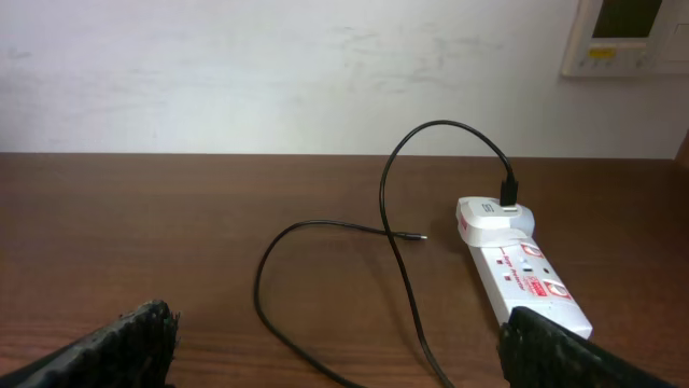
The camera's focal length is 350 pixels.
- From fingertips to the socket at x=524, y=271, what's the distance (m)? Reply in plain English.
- 0.288 m, roughly.
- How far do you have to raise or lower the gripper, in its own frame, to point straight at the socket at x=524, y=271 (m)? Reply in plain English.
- It's 0.129 m down.
